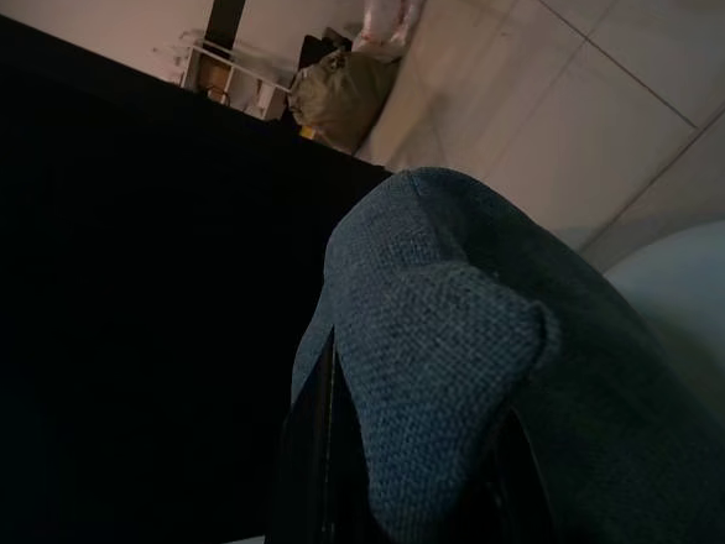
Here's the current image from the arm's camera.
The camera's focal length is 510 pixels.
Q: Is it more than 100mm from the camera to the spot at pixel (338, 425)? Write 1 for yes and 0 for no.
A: 0
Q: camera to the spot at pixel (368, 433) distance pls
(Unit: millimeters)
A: 64mm.
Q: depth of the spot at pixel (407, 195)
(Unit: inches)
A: 4.1in.
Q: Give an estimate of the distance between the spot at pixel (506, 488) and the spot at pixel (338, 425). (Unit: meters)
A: 0.023m.
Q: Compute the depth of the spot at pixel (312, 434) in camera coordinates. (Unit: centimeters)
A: 6.8cm.
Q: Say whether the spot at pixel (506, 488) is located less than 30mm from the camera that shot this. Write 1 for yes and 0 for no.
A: 0
